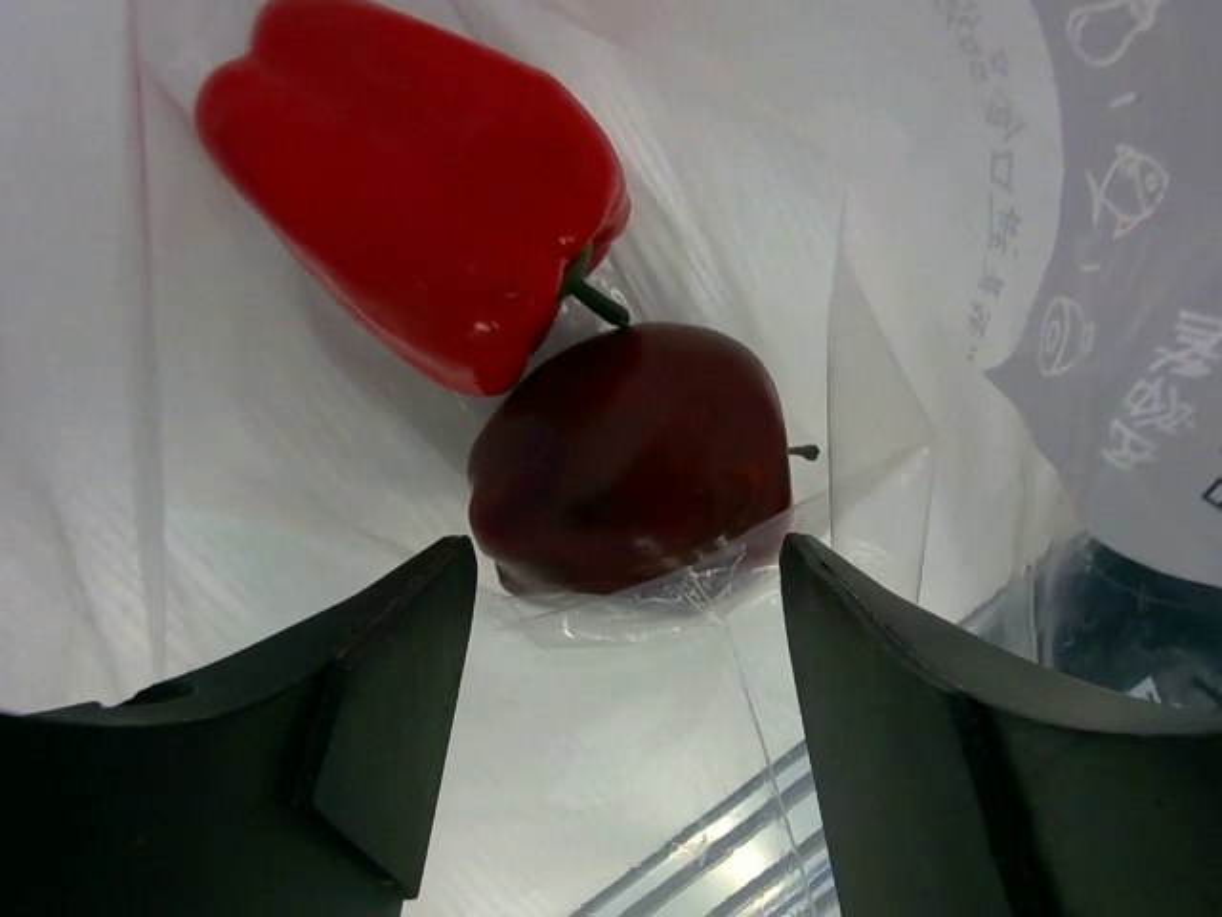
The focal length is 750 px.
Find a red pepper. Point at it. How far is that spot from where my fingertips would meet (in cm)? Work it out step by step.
Where the fingertips would meet: at (625, 556), depth ≈ 14.9 cm
Red pepper: at (430, 172), depth ≈ 15.3 cm
Forward = object depth − fingertip depth = 15.3 − 14.9 = 0.4 cm
Right of the fingertips ≈ -4.0 cm
Down from the fingertips ≈ -7.8 cm
Straight-line distance = √(forward² + right² + down²) = √(0.4² + (-4.0)² + (-7.8)²) = 8.8 cm
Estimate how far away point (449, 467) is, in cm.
23.2
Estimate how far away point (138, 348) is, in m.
0.199
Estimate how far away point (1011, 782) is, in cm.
6.0
